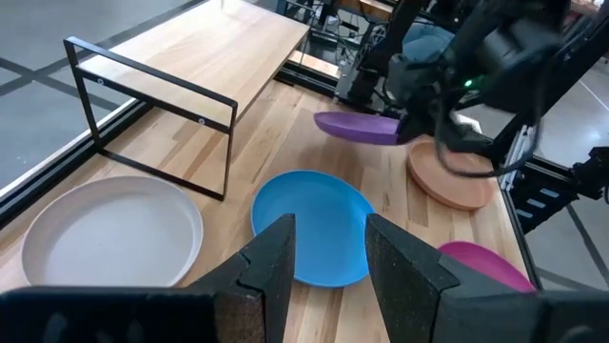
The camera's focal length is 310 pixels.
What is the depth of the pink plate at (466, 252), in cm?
45.7
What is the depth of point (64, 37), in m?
2.137
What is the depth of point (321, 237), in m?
0.457
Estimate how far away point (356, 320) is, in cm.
39.3
